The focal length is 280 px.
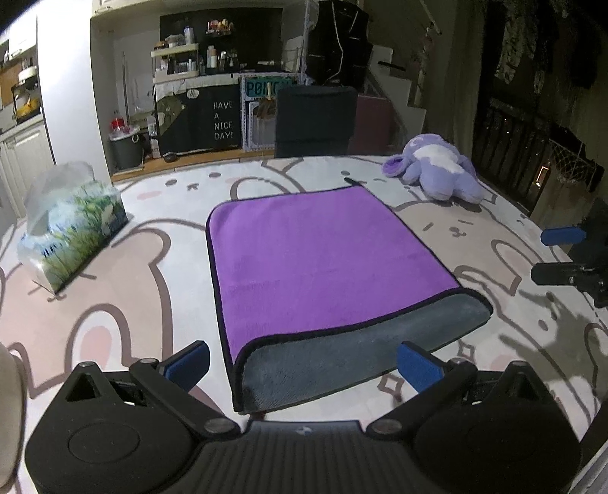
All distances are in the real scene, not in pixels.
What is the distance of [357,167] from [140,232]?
45.5 cm

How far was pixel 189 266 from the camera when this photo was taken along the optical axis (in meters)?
0.329

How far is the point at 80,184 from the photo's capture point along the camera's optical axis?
30.6cm

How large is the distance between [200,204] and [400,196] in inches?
14.13

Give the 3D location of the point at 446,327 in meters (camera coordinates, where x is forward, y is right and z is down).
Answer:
(0.271, 0.153, 0.053)

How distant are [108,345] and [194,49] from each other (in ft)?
6.566

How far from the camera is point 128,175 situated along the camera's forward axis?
1.695 metres

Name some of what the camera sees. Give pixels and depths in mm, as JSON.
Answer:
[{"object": "black board", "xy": [222, 121], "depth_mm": 1761}]

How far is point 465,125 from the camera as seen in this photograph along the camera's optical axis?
230.9cm

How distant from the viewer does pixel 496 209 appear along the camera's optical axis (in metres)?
0.526

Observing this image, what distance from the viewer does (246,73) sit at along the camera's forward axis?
154.2 centimetres

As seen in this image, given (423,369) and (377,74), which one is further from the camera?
(377,74)

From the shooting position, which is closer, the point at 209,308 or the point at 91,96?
the point at 209,308

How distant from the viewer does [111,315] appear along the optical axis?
26.5 centimetres

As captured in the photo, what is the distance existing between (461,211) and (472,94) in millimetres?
2755

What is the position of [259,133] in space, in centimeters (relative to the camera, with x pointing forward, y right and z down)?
(184.9, -31.1, -104.2)

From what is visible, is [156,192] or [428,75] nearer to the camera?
[156,192]

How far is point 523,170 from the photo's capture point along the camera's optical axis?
1965 millimetres
